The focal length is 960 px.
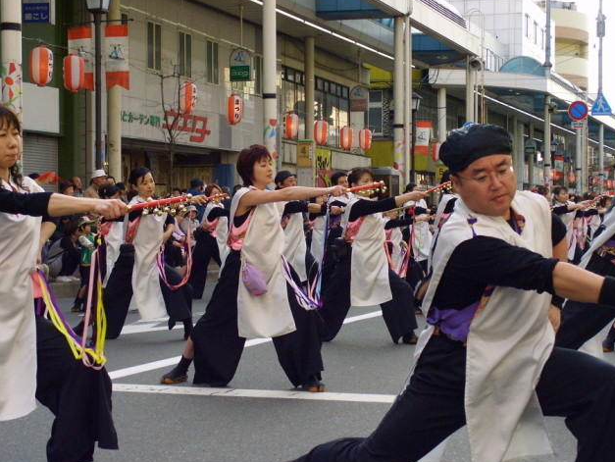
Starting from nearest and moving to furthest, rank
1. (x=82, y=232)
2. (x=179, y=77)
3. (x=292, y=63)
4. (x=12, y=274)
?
(x=12, y=274)
(x=82, y=232)
(x=179, y=77)
(x=292, y=63)

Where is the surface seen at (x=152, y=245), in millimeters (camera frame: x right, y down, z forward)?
(-1667, 158, 10279)

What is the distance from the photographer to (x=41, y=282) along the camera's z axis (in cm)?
465

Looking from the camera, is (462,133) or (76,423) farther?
(76,423)

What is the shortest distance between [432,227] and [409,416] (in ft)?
46.3

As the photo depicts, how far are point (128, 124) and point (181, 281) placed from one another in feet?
46.7

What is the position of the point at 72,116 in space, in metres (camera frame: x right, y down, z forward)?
(-5.53, -2.69, 22.45)

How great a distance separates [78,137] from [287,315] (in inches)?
648

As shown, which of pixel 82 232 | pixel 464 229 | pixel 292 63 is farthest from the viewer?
pixel 292 63

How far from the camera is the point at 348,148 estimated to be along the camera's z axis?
35086 mm

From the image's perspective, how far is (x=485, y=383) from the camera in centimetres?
338

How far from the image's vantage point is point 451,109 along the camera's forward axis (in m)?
52.7

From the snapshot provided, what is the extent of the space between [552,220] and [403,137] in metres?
25.6

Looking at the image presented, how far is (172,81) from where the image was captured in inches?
994

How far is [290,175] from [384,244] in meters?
2.36

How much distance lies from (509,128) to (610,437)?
58.5 m

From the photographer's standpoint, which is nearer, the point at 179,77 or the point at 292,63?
the point at 179,77

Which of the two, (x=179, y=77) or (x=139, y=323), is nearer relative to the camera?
(x=139, y=323)

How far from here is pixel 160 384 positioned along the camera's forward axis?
7348mm

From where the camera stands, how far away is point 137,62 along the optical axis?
24.0 metres

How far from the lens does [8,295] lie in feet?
14.6

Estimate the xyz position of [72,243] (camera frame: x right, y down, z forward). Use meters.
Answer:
(-3.59, 0.19, 14.56)

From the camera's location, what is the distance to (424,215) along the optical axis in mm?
11853
